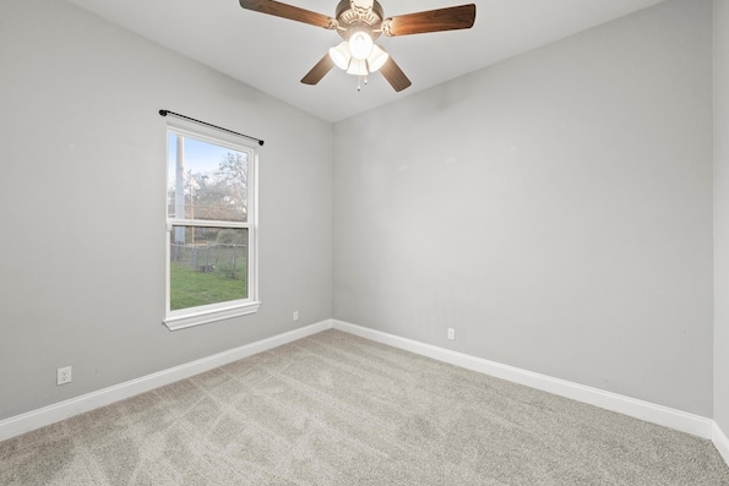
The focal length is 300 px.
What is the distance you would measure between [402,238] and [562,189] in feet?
5.42

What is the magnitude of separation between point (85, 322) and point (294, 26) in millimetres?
2762

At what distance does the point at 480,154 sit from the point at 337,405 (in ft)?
8.53

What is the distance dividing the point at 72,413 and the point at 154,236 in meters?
1.38

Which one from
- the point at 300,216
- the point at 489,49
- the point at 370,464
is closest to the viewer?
the point at 370,464

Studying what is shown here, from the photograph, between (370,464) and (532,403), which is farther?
(532,403)

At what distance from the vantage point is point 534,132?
8.49 ft

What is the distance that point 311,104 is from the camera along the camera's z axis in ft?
12.0

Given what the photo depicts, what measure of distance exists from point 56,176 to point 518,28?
3.59 metres

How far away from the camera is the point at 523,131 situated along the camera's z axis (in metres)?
2.65

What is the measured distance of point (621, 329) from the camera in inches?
86.7

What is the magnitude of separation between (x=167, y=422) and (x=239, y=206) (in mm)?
2097

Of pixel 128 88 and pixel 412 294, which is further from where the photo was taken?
pixel 412 294

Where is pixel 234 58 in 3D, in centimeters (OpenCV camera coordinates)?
(-120, -172, 276)

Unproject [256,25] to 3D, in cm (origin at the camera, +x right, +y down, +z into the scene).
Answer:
(-84, -171, 233)

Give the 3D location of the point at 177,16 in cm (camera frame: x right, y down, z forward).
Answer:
(-142, -172, 226)

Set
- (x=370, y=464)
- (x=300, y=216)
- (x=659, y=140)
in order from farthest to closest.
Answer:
1. (x=300, y=216)
2. (x=659, y=140)
3. (x=370, y=464)

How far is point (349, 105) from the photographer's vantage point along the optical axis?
3.69 metres

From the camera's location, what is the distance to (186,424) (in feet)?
6.72

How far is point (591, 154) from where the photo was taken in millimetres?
2324

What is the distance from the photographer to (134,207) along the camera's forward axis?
245 centimetres

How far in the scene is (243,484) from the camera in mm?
1555

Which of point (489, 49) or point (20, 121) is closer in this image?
point (20, 121)
